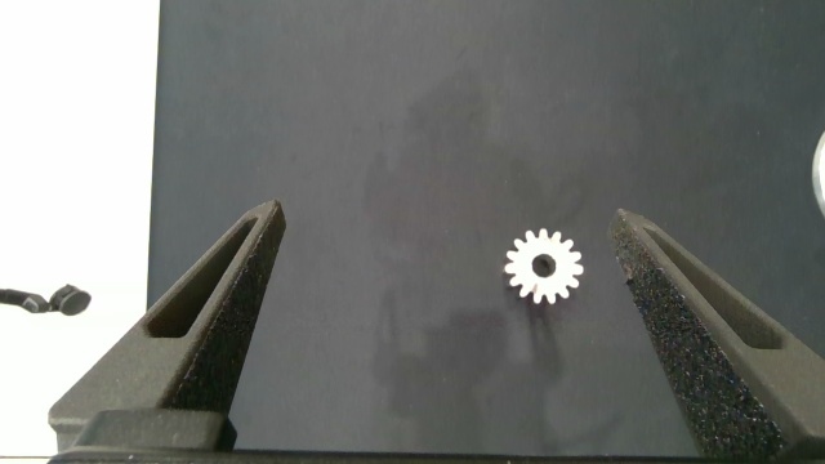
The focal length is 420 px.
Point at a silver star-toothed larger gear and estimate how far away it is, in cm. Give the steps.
Location: (543, 246)
Endpoints: (506, 254), (575, 277)
Span in the image = √((575 - 506)² + (277 - 254)²) = 73 px
Physical span ≈ 4.7 cm
Distance from the camera = focal length · physical span / span in the image = 420 · 4.7 / 73 = 27.0 cm
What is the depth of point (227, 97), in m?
0.371
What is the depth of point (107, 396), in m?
0.066
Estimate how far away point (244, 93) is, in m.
0.369
